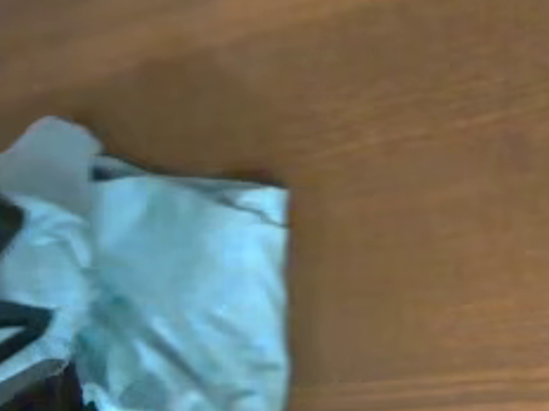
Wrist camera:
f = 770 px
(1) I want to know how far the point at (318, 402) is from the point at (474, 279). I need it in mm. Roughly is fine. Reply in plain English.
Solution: Looks like 124 mm.
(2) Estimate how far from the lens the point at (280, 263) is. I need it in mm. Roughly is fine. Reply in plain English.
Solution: Estimated at 482 mm.
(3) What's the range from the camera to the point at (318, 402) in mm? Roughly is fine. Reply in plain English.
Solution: I'd say 491 mm.
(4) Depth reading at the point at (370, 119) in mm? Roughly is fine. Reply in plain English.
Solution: That's 484 mm.
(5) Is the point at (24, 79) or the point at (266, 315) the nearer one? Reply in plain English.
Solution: The point at (266, 315) is the nearer one.
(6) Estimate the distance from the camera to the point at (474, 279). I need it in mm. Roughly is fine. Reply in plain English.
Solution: That's 449 mm.
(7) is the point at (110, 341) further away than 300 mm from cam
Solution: Yes
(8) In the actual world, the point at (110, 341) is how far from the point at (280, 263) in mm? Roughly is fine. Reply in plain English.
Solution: Best guess: 119 mm.
